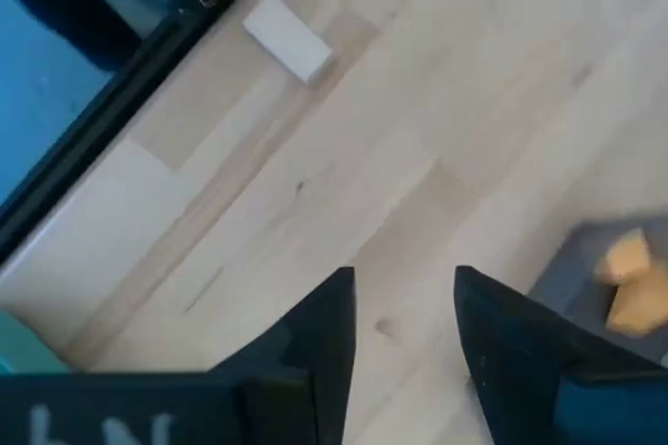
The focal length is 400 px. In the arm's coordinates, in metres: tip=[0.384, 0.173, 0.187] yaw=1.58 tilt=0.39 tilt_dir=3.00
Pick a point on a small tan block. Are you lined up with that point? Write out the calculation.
Small tan block: at (648, 300)
Going straight down, the gripper lands at: (360, 254)
Error right in the picture: about 0.208 m
Error up in the picture: about -0.033 m
Picture right, in the arm's axes = (cos(yaw), sin(yaw)) = (cos(1.58), sin(1.58)) = (-0.009, 1.000)
Picture up, in the arm's axes = (-sin(yaw), cos(yaw)) = (-1.000, -0.009)
Move = error right * picture right + error up * picture up = 0.208 * (-0.009, 1.000) + (-0.033) * (-1.000, -0.009) = (0.031, 0.208) m
Target = tip + move = (0.384, 0.173) + (0.031, 0.208) = (0.415, 0.381) m
Distance to move = sqrt(0.031^2 + 0.208^2) = 0.210 m
Lined up (within 0.02 m)? 0.210 >= 0.02, so no
